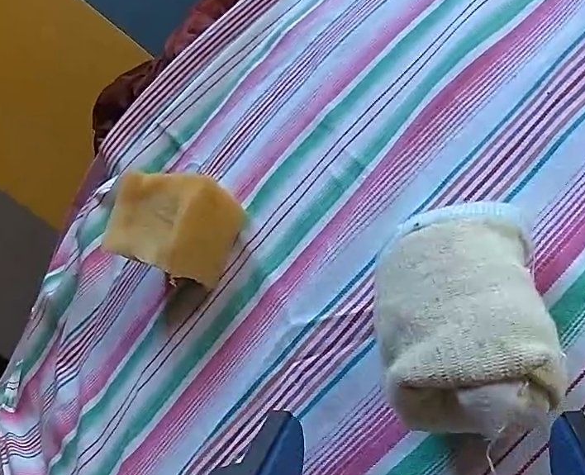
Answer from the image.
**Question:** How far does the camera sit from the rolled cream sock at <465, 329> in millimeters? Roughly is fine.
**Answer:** 127

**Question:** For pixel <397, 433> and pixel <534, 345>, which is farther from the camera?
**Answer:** pixel <397, 433>

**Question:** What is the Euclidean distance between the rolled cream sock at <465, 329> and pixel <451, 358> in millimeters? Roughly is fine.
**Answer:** 9

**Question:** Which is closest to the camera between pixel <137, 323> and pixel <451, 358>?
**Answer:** pixel <451, 358>

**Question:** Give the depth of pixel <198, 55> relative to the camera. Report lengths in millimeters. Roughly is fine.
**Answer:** 431

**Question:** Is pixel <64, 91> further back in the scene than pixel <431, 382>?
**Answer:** yes

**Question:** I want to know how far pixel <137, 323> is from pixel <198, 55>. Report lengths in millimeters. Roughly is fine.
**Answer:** 237

